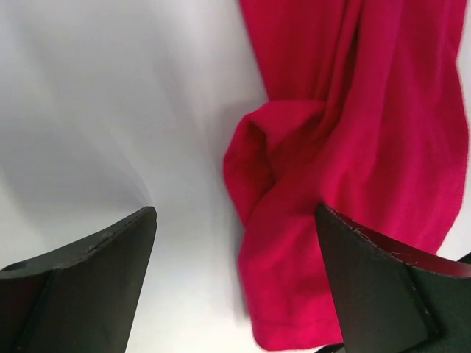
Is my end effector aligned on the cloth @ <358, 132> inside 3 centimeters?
No
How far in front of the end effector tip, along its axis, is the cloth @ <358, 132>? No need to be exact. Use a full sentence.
Projected onto the approach axis, the distance from the fingertips to the cloth @ <358, 132> comes to 1 inch.
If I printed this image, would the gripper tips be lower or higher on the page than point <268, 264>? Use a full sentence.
The gripper tips are higher in the image.
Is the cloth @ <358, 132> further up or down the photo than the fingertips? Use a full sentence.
In the photo, the cloth @ <358, 132> appears further up.
